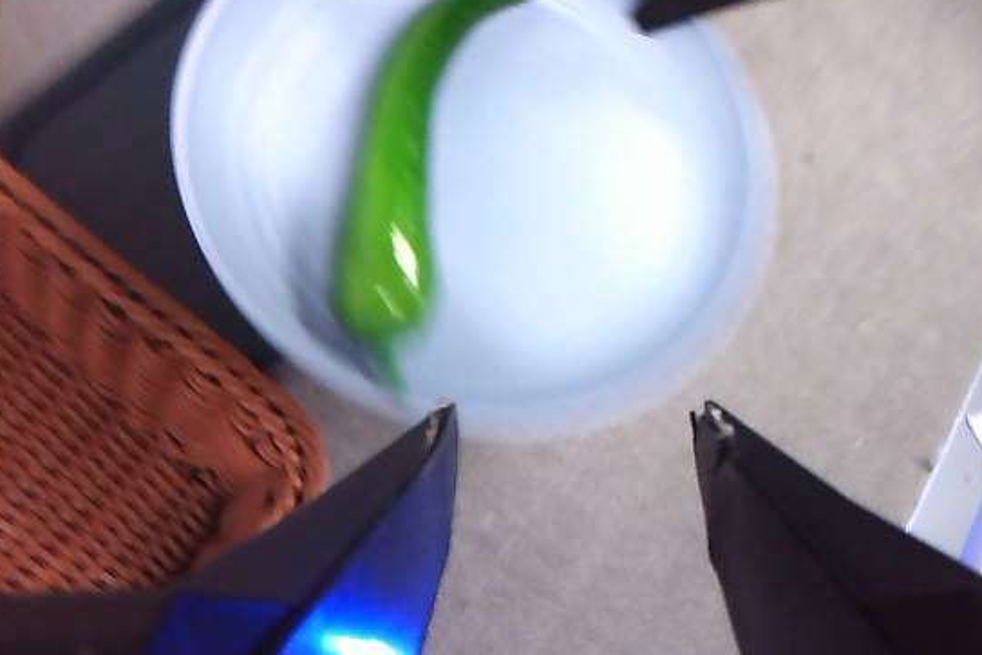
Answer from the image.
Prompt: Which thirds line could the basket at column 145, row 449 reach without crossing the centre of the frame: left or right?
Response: left

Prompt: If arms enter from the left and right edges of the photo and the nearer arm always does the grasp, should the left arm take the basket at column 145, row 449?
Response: yes

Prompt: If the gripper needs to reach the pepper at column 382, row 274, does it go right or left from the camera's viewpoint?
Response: left

